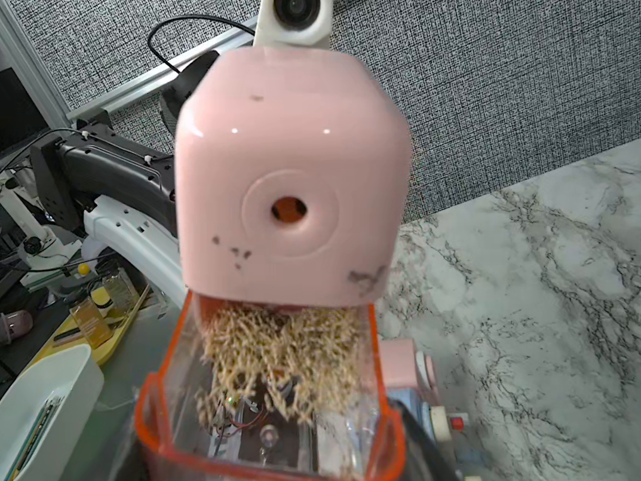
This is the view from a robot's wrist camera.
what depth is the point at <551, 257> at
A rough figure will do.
566 millimeters

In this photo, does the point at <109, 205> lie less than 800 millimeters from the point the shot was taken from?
yep

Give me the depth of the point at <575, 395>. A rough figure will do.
426 millimeters

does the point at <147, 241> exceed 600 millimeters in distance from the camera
nope

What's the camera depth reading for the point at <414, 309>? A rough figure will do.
578 millimeters

